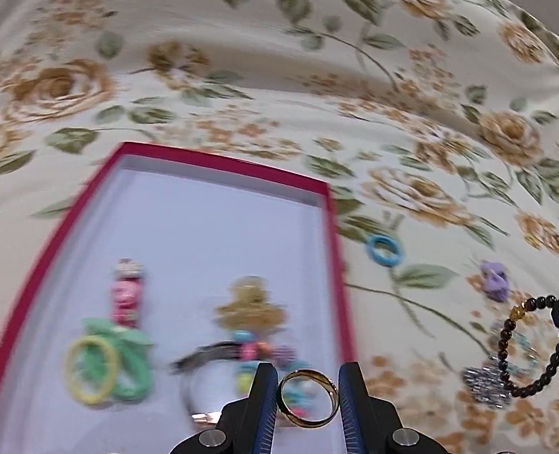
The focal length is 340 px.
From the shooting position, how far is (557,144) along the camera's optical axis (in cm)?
63.3

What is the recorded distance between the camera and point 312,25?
21.03 inches

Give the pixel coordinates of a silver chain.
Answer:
[489,387]

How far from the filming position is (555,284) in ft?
1.23

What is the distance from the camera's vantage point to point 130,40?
0.46 metres

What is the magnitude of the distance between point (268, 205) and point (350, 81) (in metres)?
0.37

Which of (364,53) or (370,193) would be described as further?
(364,53)

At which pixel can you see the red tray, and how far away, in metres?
(335, 262), 0.281 metres

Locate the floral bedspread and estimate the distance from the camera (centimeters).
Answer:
(248, 73), 55.4 centimeters

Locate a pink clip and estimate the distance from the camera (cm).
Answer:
(128,295), 21.7 cm

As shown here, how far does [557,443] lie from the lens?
188mm

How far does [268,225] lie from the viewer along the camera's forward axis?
1.070 ft

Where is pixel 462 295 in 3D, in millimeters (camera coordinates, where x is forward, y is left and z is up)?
(317, -188, -66)

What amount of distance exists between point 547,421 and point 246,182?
0.38 metres

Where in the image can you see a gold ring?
(309, 398)

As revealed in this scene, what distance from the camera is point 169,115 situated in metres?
0.47

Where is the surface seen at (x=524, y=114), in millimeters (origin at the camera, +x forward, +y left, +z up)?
(645, -567, 297)

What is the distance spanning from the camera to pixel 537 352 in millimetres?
272

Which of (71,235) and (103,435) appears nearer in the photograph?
(103,435)

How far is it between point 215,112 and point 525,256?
49.8 centimetres

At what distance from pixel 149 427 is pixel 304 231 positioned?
221 millimetres

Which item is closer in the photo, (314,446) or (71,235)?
(314,446)
